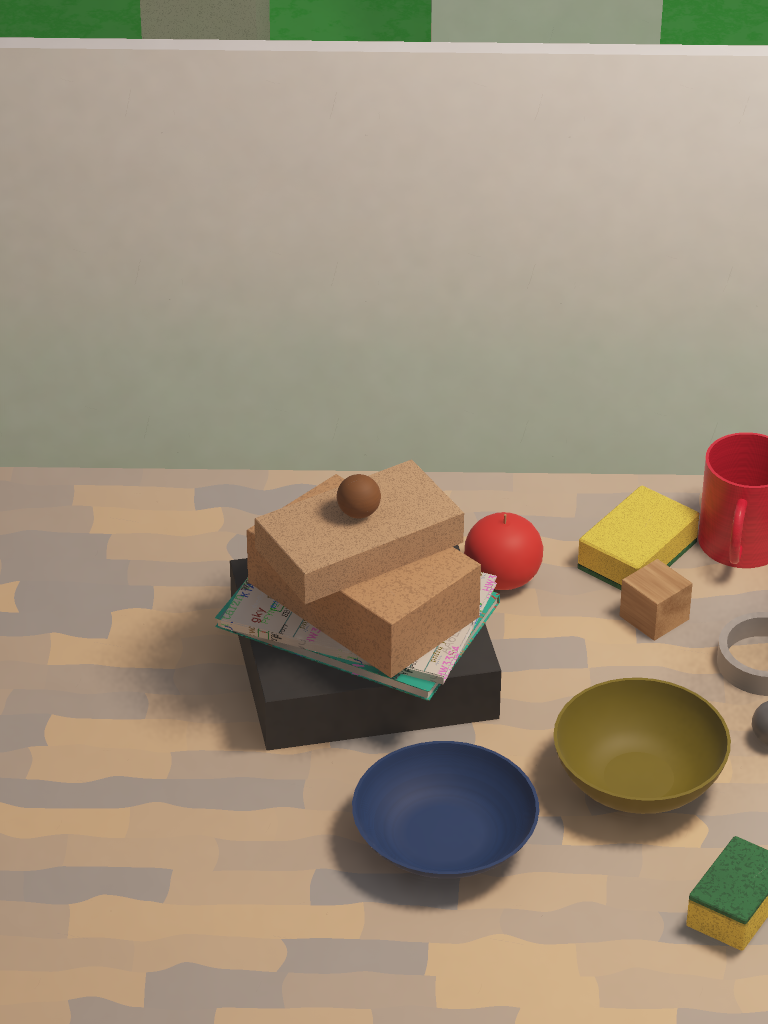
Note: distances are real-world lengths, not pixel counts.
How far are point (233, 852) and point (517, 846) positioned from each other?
250 millimetres

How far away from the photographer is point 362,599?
2.661 meters

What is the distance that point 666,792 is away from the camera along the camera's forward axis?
2.679m

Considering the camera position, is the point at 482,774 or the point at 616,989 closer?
the point at 616,989

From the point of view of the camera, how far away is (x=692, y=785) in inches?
105.36

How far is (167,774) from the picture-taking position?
269.9 cm

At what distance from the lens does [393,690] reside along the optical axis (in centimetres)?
270.6

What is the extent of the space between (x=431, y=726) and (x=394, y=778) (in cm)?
9.5

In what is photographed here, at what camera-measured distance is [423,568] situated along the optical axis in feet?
8.838

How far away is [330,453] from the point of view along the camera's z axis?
10.714 ft

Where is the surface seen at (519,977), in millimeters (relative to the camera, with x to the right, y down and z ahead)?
(114, 392, 2514)

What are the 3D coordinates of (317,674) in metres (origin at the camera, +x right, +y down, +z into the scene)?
(-0.060, 0.148, 2.712)

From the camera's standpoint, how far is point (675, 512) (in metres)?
2.929

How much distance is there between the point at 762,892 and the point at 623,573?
444 mm

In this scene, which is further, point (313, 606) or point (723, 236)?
point (723, 236)

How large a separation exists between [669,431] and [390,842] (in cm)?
78.4

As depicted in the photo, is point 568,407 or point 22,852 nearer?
point 22,852
